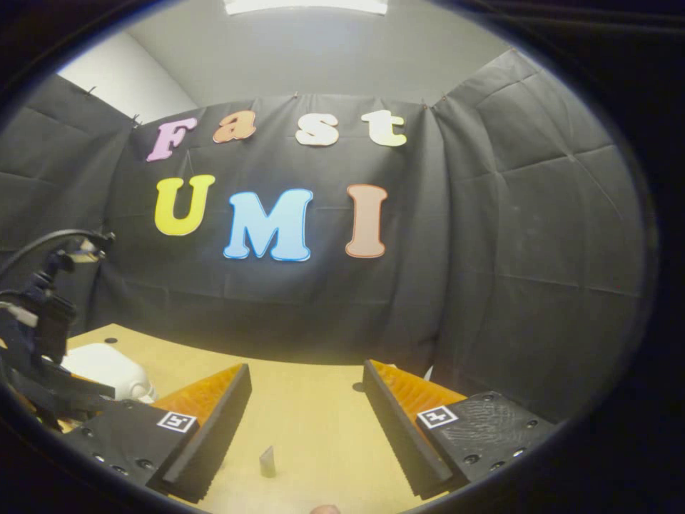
[request] distance from camera to the point at <469, 193>?
Options: 150.0 centimetres | 75.1 centimetres
[reply] 75.1 centimetres
[request] distance the point at <243, 228> and the point at <141, 218>
Options: 56.9 centimetres | 27.9 centimetres
[reply] 56.9 centimetres
[request] Depth comparison between the point at <420, 216> and the point at <470, 280>: which is farther?
Options: the point at <420, 216> | the point at <470, 280>
[reply] the point at <420, 216>
